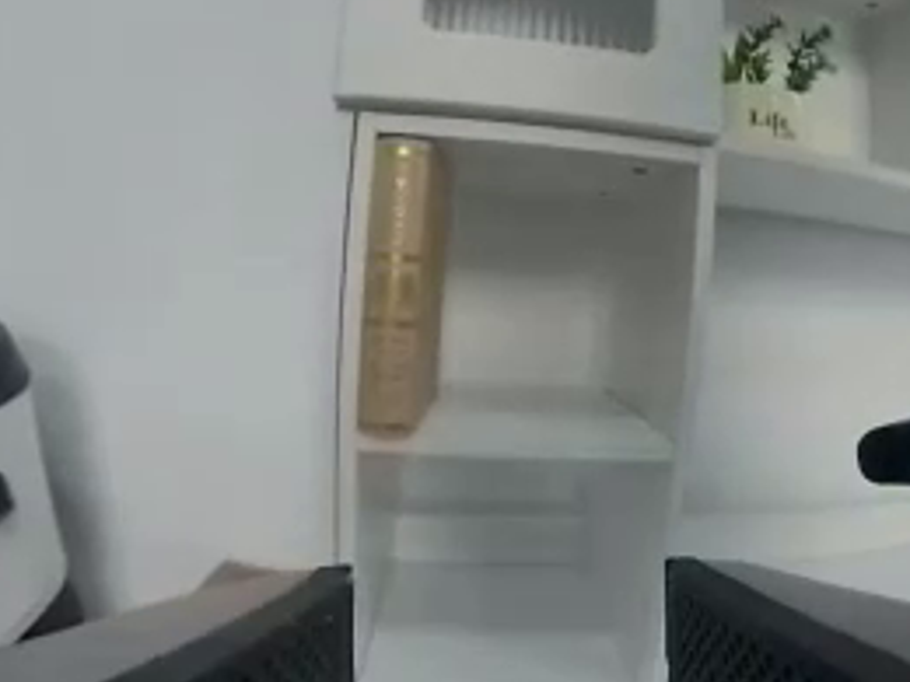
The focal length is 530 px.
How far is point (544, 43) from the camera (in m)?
0.37
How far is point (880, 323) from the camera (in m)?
0.72
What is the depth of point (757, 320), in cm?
69.9
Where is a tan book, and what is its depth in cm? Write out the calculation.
Location: (404, 285)
Opposite edges: (392, 437), (414, 137)
Size in the image = sqrt((414 - 392)**2 + (437 - 137)**2) = 301 px
Real size ~ 22.6 cm
Distance from the camera = focal length * real size / size in the image = 530 * 22.6 / 301 = 39.8 cm
